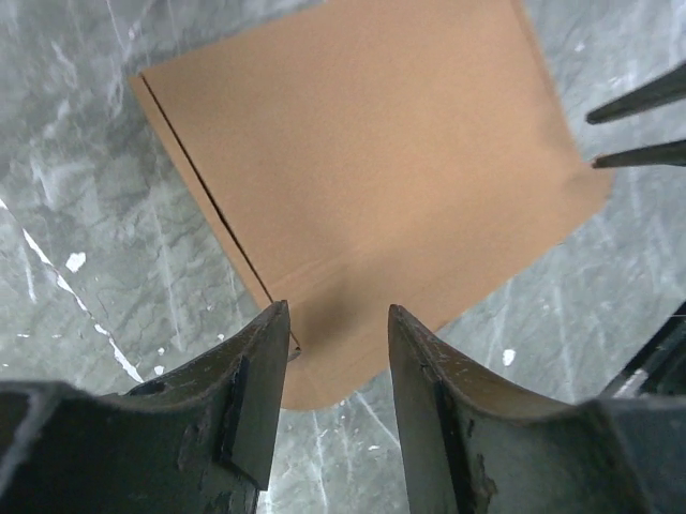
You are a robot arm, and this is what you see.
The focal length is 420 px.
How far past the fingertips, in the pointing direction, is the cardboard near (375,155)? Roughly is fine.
Around 8 cm.
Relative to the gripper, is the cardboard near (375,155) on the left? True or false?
False.
